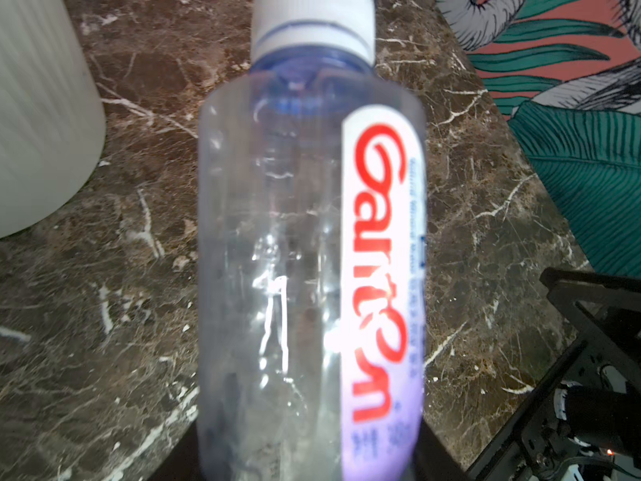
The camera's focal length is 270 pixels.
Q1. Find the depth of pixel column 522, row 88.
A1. 55.4 cm

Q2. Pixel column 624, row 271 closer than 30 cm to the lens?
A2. no

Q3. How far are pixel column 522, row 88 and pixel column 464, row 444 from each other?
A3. 60.0 cm

